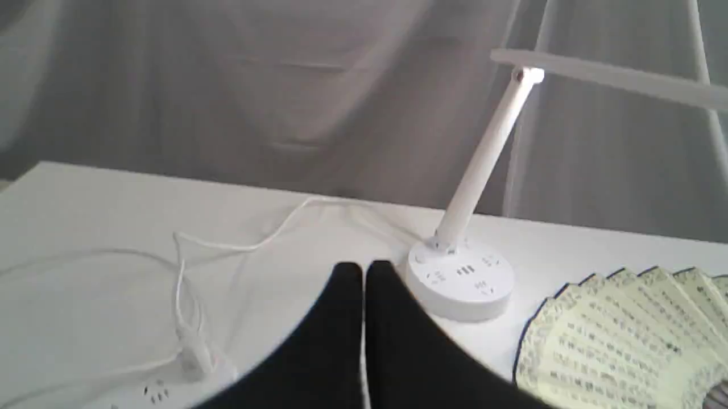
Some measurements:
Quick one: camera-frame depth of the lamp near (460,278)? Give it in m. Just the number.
0.669

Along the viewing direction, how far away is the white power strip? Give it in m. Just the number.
0.474

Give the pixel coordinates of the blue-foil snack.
blue-foil snack not found

